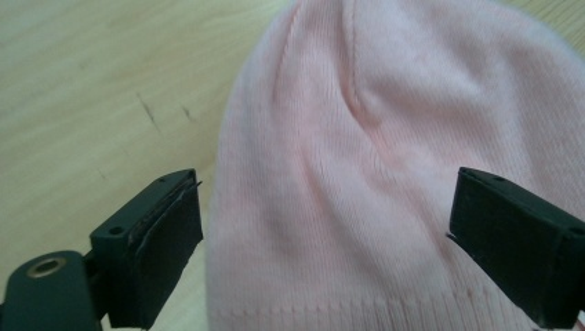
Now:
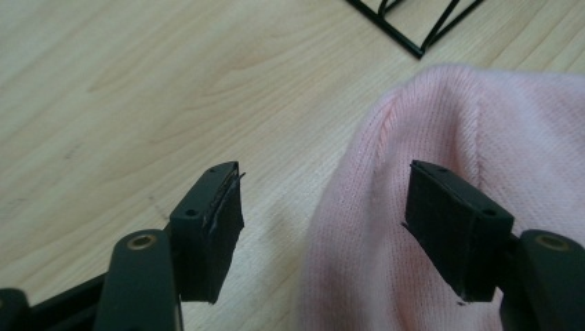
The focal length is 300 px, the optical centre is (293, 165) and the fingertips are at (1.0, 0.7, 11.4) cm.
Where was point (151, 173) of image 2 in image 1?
[142, 79]
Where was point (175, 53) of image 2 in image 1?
[176, 5]
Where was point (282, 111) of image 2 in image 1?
[246, 44]
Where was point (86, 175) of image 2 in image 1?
[94, 78]
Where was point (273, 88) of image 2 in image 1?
[243, 30]
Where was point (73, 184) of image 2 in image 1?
[83, 83]
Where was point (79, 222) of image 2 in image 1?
[81, 109]
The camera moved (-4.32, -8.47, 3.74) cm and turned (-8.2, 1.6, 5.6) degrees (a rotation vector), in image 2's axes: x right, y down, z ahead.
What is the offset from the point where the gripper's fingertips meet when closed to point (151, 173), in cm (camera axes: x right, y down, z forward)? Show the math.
In image 1: (142, 79)
Lens distortion: small
Without the rotation = (142, 79) rotated by (8.2, -1.6, -5.6) degrees = (113, 46)
Disparity in y = 46 - 173 = -127 px
Pixels from centre = 46 - 165 = -119 px
Depth = (focal length * move down - pixels from centre * move ahead) / disparity = (300 * (-8.47) - (-119) * 3.74) / (-127) = (-2541 - (-445.06)) / (-127) = -2095.94 / (-127) = 16.5 cm
Right of the camera = (x - centre x) * depth / focal length = (151 - 293) * 16.5 / 300 = -7.8 cm
Down from the camera = (y - centre y) * depth / focal length = (173 - 165) * 16.5 / 300 = 0.4 cm
From the fingertips = (right, down, depth) - fingertips = (-7.8, 0.4, 16.5) - (1.0, 0.7, 11.4) = (-8.8, -0.3, 5.1) cm
Is that point where the fingertips would close? no
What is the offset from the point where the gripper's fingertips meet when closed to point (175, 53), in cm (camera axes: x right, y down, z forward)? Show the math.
In image 1: (176, 5)
Lens distortion: small
Without the rotation = (176, 5) rotated by (8.2, -1.6, -5.6) degrees = (136, -43)
Disparity in y = -43 - 53 = -96 px
Pixels from centre = -43 - 165 = -208 px
Depth = (focal length * move down - pixels from centre * move ahead) / disparity = (300 * (-8.47) - (-208) * 3.74) / (-96) = (-2541 - (-777.92)) / (-96) = -1763.08 / (-96) = 18.4 cm
Right of the camera = (x - centre x) * depth / focal length = (175 - 293) * 18.4 / 300 = -7.2 cm
Down from the camera = (y - centre y) * depth / focal length = (53 - 165) * 18.4 / 300 = -6.9 cm
From the fingertips = (right, down, depth) - fingertips = (-7.2, -6.9, 18.4) - (1.0, 0.7, 11.4) = (-8.2, -7.6, 7.0) cm
Is that point where the fingertips would close? no
